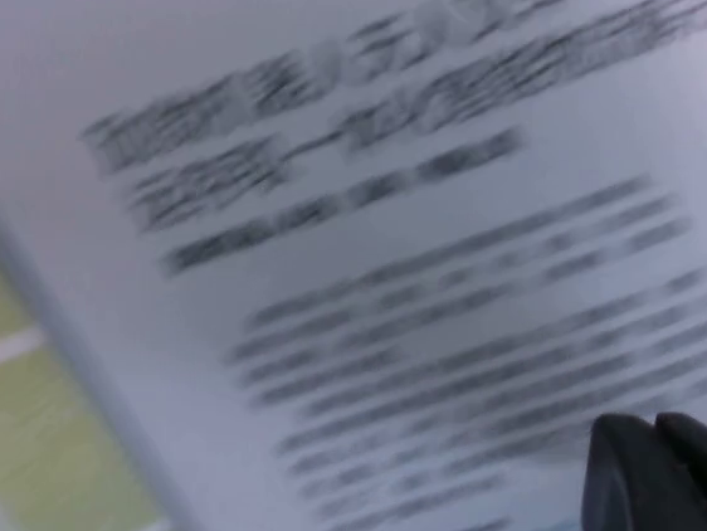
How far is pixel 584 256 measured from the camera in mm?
126

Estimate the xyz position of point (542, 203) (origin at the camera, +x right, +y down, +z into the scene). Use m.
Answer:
(0.031, -0.010, 0.125)

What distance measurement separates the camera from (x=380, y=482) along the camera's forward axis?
130mm

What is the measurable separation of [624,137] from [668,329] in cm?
3.3

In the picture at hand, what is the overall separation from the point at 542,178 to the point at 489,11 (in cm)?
2.8

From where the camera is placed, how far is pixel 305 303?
0.125 metres

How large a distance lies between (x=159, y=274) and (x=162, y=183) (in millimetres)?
15

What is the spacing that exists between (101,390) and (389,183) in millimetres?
60

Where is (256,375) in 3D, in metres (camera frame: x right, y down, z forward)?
(-0.016, 0.019, 0.127)

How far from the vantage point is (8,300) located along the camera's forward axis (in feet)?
0.403

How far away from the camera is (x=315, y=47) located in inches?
4.70

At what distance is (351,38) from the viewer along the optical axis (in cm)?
11.9

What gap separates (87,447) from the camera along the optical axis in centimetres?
12.7

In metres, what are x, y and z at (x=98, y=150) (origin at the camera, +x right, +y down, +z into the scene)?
(-0.040, -0.018, 0.120)

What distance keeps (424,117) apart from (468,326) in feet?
0.116

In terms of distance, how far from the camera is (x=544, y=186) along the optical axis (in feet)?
0.409

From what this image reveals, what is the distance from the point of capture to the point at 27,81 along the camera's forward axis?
119 mm

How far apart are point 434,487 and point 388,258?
0.041 m
